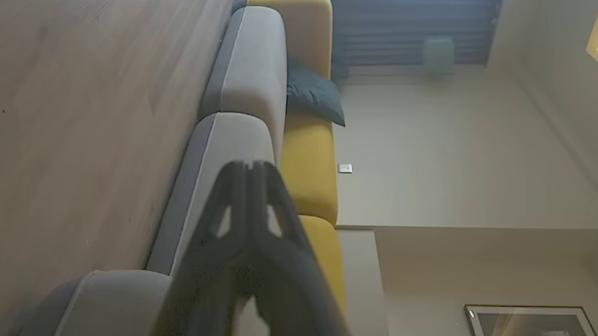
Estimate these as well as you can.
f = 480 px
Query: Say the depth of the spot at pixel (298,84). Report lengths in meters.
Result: 2.976 meters
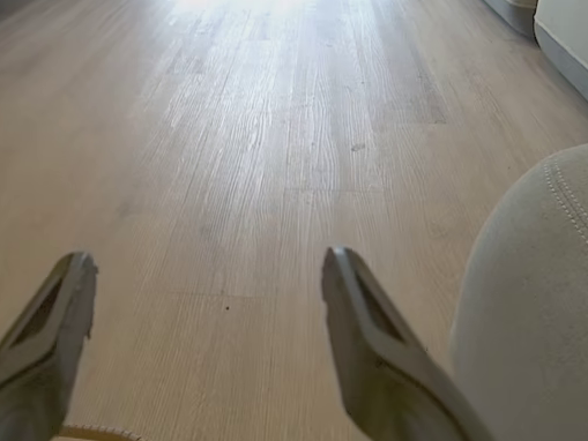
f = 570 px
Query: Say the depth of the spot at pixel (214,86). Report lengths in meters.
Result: 1.505 meters
